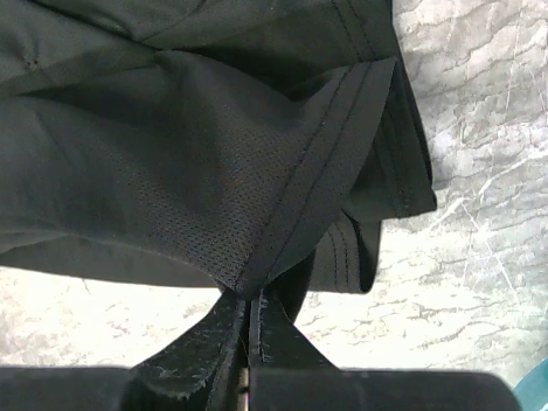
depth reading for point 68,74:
24 centimetres
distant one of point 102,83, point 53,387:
point 102,83
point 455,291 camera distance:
24 centimetres
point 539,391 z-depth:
16 centimetres
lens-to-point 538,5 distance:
18 centimetres
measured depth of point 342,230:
23 centimetres
